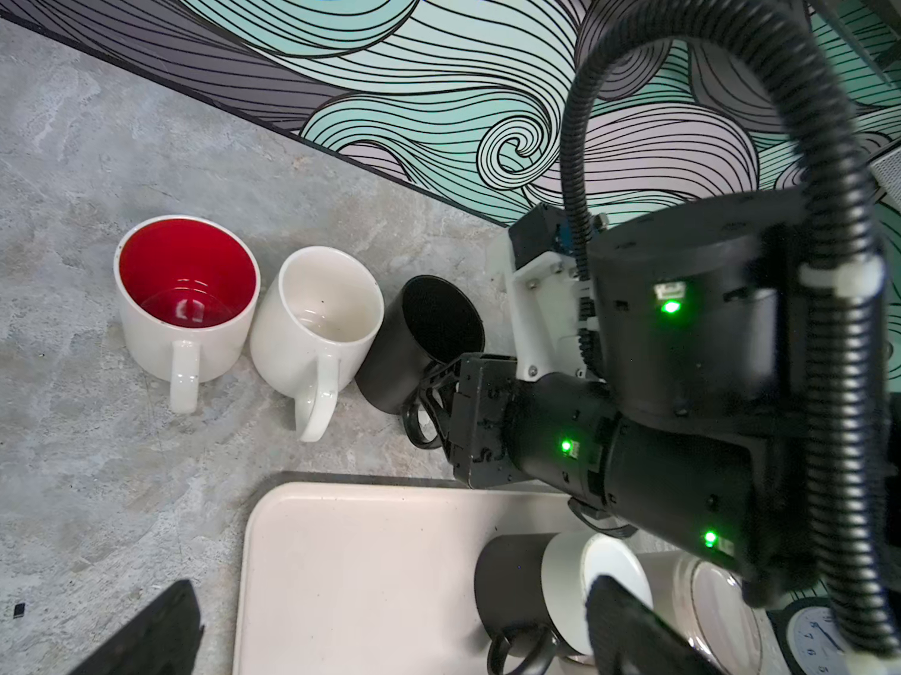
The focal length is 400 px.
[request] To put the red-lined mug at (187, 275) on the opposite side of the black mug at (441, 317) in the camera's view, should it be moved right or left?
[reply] right
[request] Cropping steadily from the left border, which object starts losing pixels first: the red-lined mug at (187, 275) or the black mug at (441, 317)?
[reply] the red-lined mug
